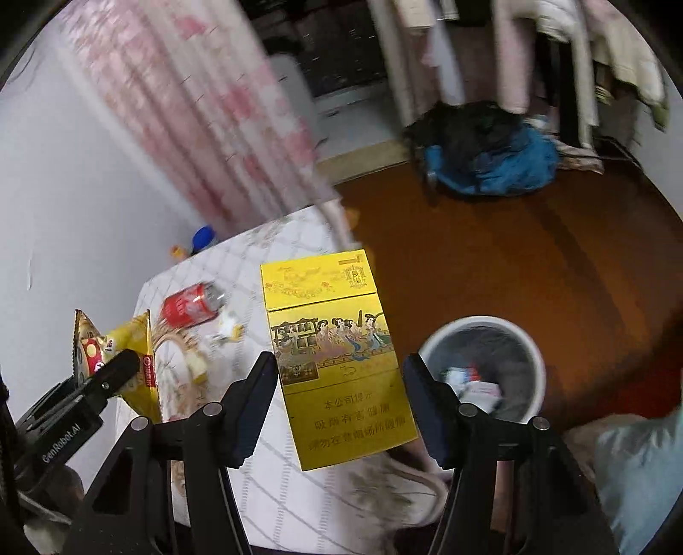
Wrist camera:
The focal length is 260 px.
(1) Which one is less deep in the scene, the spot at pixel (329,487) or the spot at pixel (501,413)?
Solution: the spot at pixel (329,487)
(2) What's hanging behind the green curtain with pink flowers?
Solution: The curtain isn't green; it's pale pink with darker pink flowers.
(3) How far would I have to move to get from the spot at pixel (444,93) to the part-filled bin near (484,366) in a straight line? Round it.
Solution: 0.91 meters
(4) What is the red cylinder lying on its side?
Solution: A drink bottle with a red label
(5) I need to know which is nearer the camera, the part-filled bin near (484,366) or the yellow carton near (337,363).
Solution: the yellow carton
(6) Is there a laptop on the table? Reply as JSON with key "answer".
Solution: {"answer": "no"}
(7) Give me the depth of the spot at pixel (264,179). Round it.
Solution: 1.00 meters
